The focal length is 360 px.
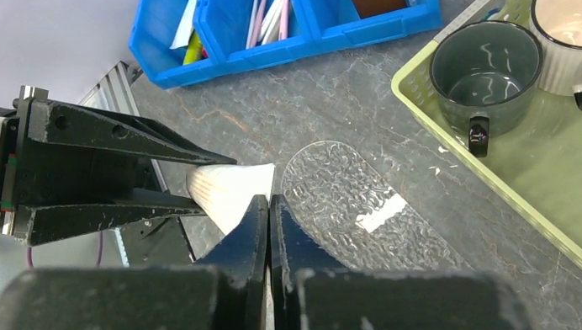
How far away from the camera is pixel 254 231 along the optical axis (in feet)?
0.326

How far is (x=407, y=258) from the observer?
0.397m

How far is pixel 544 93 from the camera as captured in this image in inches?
15.01

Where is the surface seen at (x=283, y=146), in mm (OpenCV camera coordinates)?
(-12, -27, 513)

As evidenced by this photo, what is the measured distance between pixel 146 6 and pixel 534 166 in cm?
60.0

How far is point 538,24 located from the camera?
31.1 centimetres

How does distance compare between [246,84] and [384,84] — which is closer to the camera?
[384,84]

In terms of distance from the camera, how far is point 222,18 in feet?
1.748

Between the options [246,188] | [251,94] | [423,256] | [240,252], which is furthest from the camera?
[251,94]

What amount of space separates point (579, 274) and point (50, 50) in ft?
2.834

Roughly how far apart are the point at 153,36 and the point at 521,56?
53.2 cm

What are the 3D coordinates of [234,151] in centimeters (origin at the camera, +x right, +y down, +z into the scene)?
(-8.6, -2.0, 54.8)

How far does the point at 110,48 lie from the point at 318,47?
49.1cm

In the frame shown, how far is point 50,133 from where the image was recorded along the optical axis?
17.7cm

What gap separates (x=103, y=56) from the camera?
74.1 centimetres

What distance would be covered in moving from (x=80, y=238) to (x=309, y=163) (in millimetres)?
446

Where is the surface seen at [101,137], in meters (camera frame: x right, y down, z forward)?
(-0.107, -0.015, 0.199)

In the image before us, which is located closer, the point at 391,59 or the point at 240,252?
the point at 240,252

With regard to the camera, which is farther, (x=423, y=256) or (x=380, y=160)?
(x=380, y=160)

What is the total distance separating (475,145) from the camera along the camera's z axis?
32.5cm

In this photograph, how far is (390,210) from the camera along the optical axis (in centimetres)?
41.9

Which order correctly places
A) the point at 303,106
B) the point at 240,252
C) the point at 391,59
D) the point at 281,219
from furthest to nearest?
the point at 303,106 > the point at 391,59 > the point at 281,219 > the point at 240,252

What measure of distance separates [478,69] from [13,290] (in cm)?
43.0
